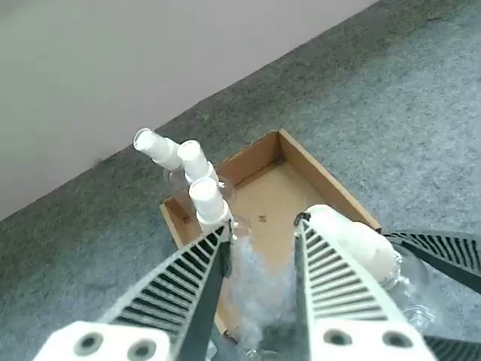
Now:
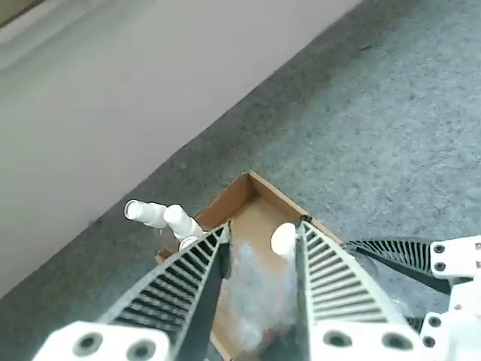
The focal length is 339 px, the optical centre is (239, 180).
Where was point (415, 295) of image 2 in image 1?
[452, 298]
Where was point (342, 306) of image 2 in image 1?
on the gripper
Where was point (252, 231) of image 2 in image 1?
[271, 197]
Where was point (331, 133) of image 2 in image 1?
[378, 105]
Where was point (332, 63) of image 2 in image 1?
[392, 30]
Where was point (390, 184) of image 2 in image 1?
[440, 170]
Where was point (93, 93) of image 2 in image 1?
[121, 13]
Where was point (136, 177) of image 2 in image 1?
[153, 122]
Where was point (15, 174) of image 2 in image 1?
[24, 90]
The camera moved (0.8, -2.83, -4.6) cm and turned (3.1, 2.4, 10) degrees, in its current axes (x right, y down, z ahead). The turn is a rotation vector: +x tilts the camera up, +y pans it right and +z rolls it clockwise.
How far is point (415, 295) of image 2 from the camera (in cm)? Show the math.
Same point in image 1: (452, 298)
Lens distortion: small
Without the rotation = (452, 298) rotated by (-3.1, -2.4, -10) degrees = (455, 278)
Shift in x = 455 - 415 = 40 px
Pixels from centre = 455 - 239 = 216 px
Depth = (focal length * move right - pixels from centre * move ahead) / shift = (339 * 0.8 - 216 * (-4.6)) / 40 = (271.2 - (-993.6)) / 40 = 1264.8 / 40 = 31.6 cm
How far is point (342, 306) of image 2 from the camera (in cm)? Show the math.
Same point in image 1: it moves with the camera, so can't triangulate
Depth ≈ 8.6 cm
